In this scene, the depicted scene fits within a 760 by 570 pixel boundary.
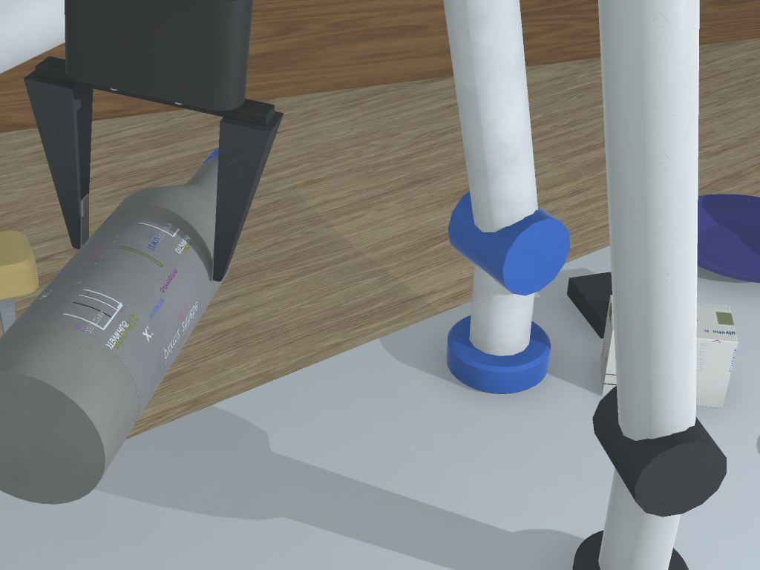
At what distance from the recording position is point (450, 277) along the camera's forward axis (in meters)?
2.549

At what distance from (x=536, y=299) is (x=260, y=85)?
2.386 metres

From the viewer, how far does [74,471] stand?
18.68 inches

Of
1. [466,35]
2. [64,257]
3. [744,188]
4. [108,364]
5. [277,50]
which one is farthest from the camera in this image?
[277,50]

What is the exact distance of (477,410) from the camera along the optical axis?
1.053m

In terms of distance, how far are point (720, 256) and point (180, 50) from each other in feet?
3.141

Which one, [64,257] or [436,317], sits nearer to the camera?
[436,317]

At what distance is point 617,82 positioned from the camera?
0.585 metres

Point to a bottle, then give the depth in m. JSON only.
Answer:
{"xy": [104, 339], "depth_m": 0.487}

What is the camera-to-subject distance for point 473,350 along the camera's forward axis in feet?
3.543

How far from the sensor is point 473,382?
107.3 cm

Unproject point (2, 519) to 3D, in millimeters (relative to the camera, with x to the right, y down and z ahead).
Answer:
(-333, 206, 920)

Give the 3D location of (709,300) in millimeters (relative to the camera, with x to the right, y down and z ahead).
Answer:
(387, 18, 1228)

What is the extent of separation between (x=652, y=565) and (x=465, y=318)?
0.393 meters

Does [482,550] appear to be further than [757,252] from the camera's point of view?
No

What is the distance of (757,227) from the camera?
4.488 ft

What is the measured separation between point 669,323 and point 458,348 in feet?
1.406

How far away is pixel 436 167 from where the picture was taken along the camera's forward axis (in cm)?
305.8
